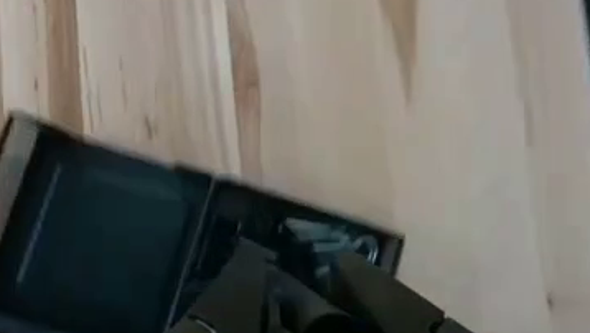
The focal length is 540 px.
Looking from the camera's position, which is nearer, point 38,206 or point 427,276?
point 38,206

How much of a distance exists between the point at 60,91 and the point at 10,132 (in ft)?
0.123

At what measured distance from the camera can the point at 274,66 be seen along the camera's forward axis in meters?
0.335

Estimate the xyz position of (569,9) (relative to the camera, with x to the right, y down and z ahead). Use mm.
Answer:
(184, -106, 372)

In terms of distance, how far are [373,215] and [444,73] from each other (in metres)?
0.104

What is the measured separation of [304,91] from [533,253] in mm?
180

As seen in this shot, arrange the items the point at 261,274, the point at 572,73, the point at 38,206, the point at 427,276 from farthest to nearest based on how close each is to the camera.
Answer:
the point at 572,73, the point at 427,276, the point at 38,206, the point at 261,274

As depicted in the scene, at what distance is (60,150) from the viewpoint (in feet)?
1.009

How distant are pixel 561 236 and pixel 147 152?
0.882 feet

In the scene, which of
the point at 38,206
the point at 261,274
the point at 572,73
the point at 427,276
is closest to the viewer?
the point at 261,274

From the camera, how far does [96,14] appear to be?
322mm

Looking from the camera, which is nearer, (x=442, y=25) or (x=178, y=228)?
(x=178, y=228)

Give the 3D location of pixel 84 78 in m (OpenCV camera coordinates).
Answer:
(-0.127, -0.053, 0.316)

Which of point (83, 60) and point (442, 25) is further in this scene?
point (442, 25)

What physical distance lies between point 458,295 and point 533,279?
0.168 ft

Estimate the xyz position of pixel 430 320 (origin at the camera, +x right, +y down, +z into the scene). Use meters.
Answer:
(0.019, 0.021, 0.074)

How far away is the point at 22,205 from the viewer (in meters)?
0.301

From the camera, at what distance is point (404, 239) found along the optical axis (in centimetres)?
33.5

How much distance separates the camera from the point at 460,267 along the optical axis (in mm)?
340

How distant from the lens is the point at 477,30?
360 mm

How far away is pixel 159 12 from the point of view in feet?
1.075

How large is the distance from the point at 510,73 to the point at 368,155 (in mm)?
112

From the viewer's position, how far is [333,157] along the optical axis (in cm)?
33.5
